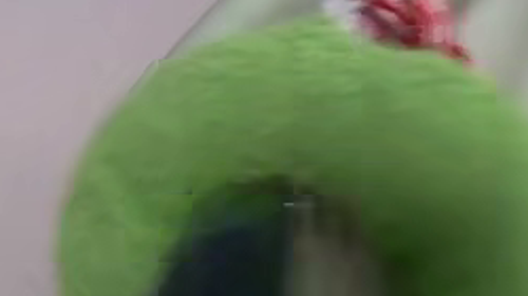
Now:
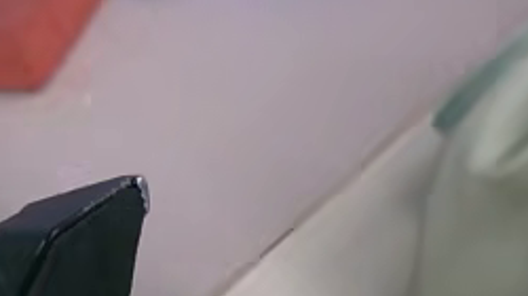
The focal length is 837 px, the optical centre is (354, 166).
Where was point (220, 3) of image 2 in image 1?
out of view
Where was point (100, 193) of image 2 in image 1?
on the gripper
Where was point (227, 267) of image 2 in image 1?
out of view
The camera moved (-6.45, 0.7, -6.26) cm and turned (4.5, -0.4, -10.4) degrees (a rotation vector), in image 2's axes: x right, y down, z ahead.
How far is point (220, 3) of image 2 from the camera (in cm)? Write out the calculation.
Match in image 1: out of view, so can't triangulate
Depth by eye ≈ 51.4 cm
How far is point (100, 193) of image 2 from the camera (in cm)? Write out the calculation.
Match in image 1: it moves with the camera, so can't triangulate
Depth by eye ≈ 9.2 cm
